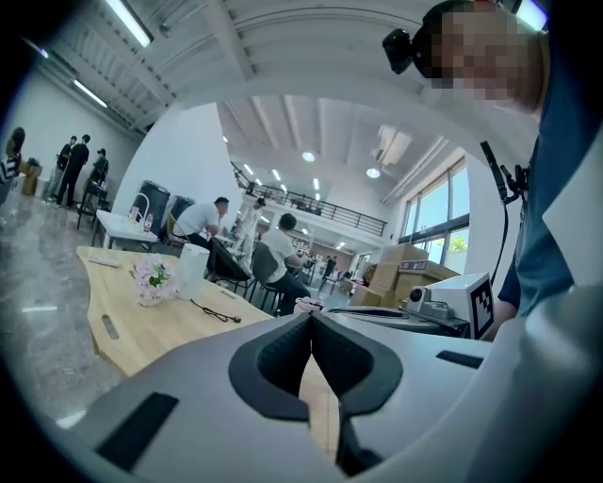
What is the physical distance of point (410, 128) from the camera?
2.905 metres

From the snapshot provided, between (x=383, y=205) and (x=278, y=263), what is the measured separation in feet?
21.197

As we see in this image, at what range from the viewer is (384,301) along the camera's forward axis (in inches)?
71.94

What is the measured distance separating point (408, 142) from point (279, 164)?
5098mm

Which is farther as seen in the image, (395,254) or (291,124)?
(291,124)

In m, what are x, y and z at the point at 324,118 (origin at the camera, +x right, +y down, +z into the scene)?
(0.675, -4.155, 3.895)

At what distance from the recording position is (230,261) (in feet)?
4.100

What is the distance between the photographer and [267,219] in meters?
6.371

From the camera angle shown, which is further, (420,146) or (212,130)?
(420,146)

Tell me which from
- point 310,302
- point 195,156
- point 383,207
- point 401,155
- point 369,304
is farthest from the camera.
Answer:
point 383,207

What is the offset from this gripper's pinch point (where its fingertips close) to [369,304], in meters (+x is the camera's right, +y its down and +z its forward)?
(0.995, 0.912, 1.865)

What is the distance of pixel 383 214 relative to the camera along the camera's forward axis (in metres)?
6.098

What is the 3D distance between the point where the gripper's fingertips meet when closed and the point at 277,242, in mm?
1311

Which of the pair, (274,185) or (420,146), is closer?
(420,146)

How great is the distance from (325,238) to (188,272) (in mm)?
6571

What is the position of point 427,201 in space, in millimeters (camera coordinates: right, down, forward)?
(4294, -1406, 3979)

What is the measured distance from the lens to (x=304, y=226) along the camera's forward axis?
6768mm

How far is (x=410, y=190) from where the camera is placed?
4.488 m

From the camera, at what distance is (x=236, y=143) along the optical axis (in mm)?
5136

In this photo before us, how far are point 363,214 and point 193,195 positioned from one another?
6.338 m

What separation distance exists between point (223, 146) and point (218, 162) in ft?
1.651

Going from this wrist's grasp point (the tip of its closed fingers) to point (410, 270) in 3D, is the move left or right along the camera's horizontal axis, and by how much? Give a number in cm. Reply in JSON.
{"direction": "right", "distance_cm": 133.2}

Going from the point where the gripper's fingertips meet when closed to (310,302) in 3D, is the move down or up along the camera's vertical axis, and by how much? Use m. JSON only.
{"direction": "down", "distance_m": 0.178}

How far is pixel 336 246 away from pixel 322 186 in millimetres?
2947

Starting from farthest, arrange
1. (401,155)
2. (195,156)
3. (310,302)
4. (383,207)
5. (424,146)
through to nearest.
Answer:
(383,207), (401,155), (424,146), (195,156), (310,302)

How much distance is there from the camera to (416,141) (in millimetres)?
3164

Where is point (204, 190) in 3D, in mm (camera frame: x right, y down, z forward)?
(-2642, -1367, 3210)
